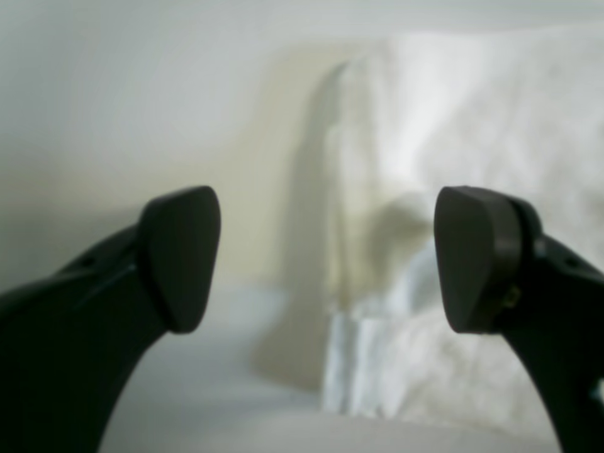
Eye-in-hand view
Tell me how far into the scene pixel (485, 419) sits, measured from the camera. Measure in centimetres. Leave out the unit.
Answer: 14.1
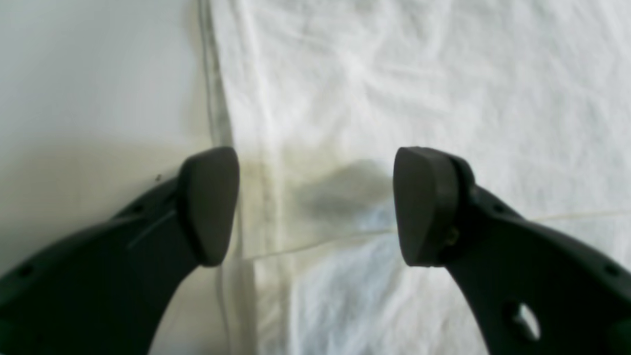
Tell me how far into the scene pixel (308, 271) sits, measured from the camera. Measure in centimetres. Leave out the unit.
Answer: 12.0
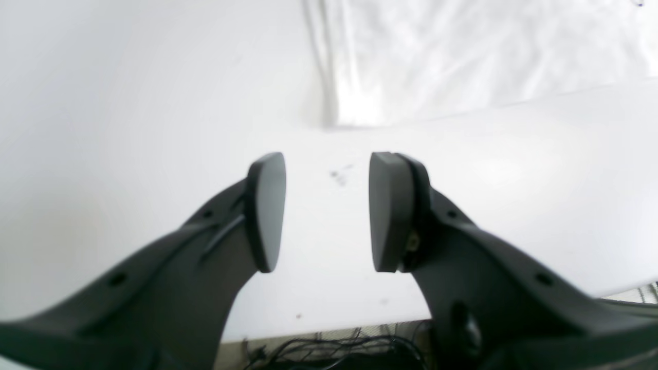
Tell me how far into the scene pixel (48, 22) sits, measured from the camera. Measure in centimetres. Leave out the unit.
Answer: 23.1
